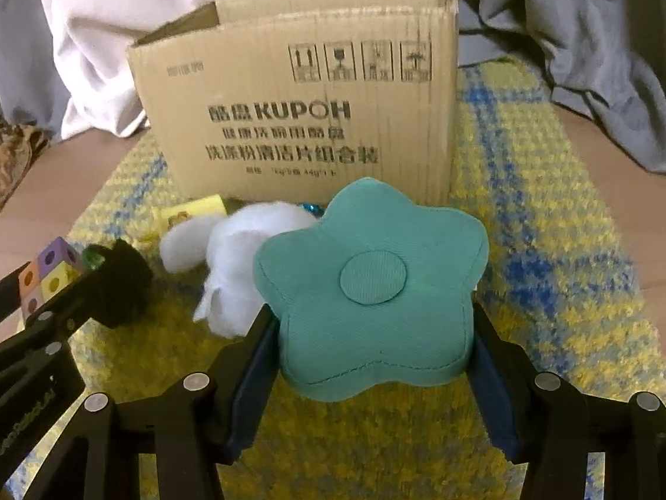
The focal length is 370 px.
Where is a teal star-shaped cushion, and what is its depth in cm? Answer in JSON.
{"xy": [374, 278], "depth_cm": 10.7}
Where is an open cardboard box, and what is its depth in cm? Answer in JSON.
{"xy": [307, 107], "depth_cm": 21.8}
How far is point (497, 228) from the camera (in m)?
0.26
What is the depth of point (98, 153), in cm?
41.5
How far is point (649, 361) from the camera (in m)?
0.16
